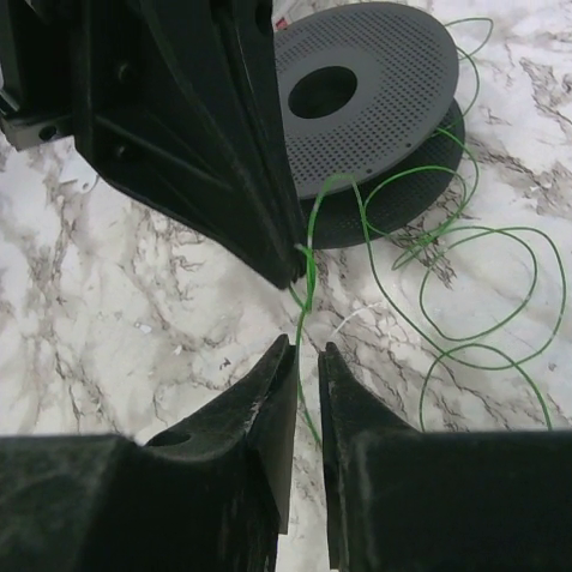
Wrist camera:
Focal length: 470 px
The lateral correction needed for the spool is to the right.
Moving straight along its axis, the tool tip reaches the level of the spool after 26.5 centimetres.
